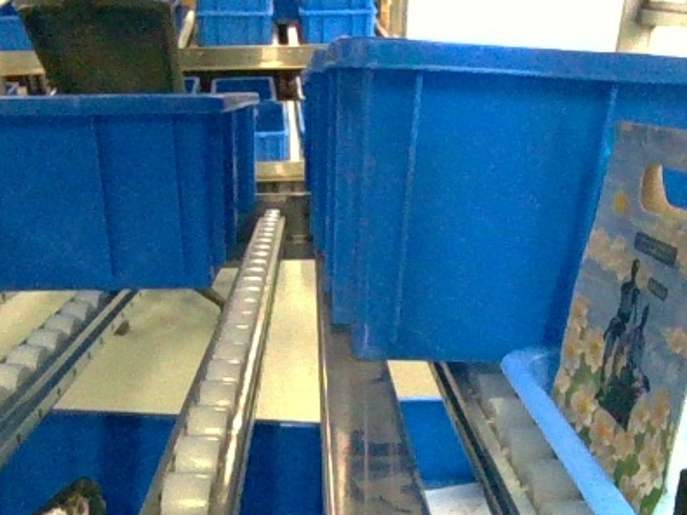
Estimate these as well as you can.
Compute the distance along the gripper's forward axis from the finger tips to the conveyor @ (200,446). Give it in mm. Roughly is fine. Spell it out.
two hundred nineteen millimetres
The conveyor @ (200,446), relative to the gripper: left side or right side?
left
